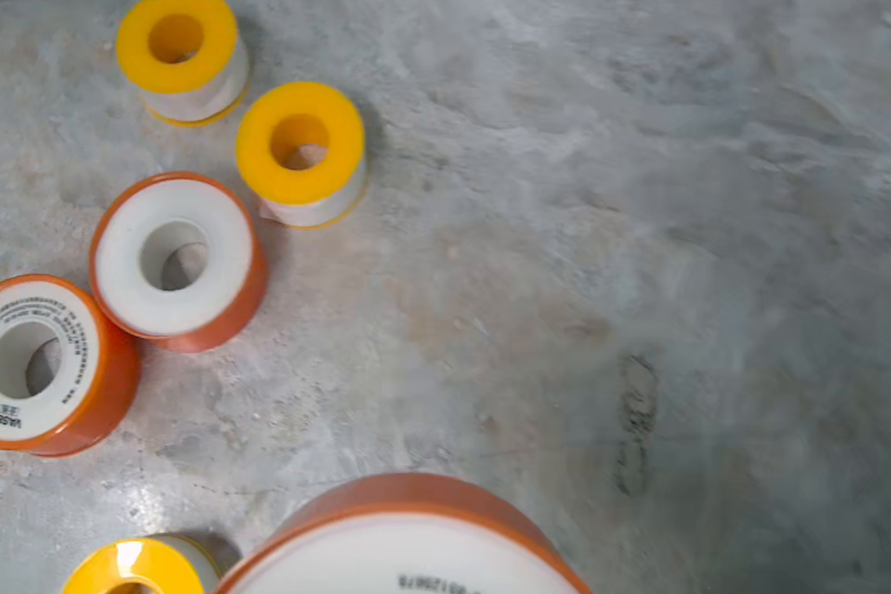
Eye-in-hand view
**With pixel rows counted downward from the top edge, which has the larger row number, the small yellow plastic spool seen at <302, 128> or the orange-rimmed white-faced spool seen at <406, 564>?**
the orange-rimmed white-faced spool

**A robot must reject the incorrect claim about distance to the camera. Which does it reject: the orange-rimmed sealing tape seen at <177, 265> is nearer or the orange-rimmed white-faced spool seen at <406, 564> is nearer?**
the orange-rimmed sealing tape is nearer

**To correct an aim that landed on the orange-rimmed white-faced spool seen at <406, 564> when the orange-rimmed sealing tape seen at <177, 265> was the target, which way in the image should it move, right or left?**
left

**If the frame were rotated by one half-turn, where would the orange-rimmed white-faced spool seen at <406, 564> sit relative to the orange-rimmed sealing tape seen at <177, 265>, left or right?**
left

